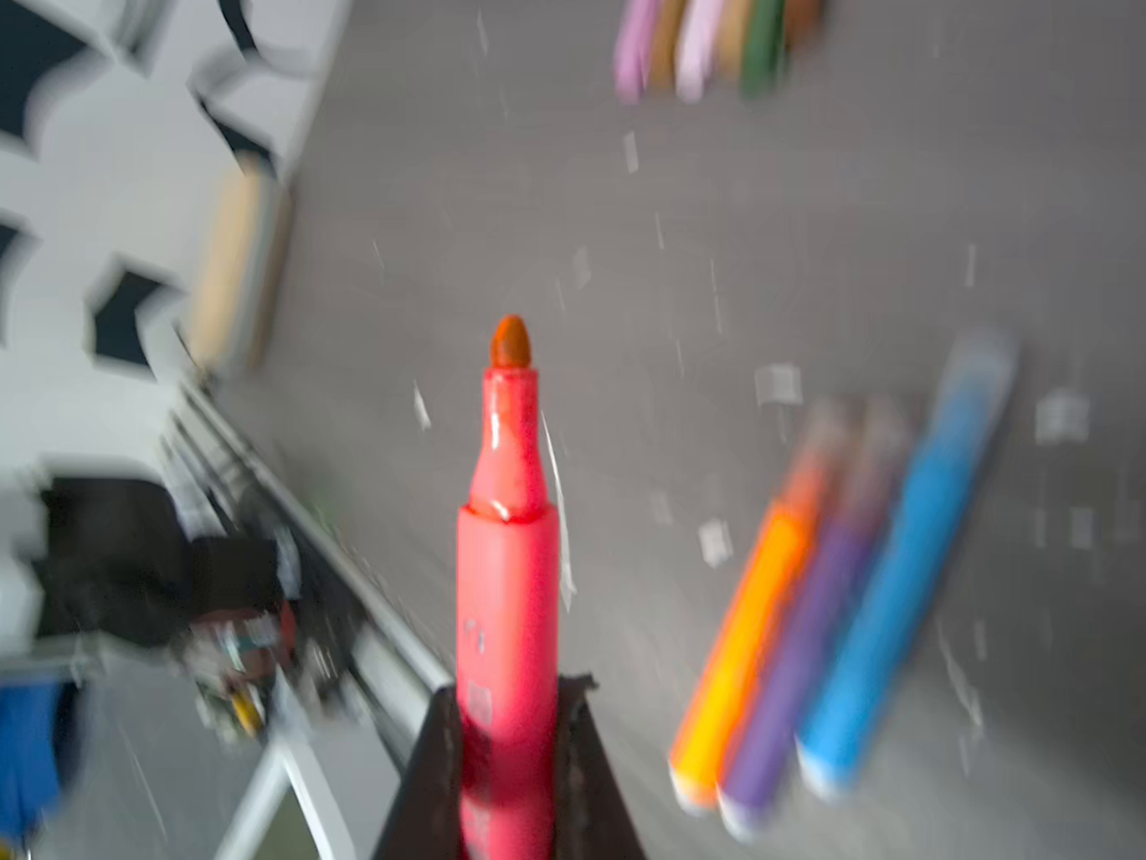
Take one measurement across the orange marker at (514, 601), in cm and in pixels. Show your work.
Actual size ≈ 1.5 cm
Opposite edges: (457, 601), (557, 602)
Size in pixels = √((557 - 457)² + (602 - 601)²) = 100 px
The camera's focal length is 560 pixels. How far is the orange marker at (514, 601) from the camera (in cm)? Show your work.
Depth = focal length × actual size / size in pixels = 560 × 1.5 / 100 = 8.4 cm
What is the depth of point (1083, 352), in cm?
15.9
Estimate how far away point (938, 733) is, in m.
0.163
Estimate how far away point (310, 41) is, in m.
0.595
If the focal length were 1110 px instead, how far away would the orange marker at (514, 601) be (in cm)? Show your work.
Depth = focal length × actual size / size in pixels = 1110 × 1.5 / 100 = 16.6 cm
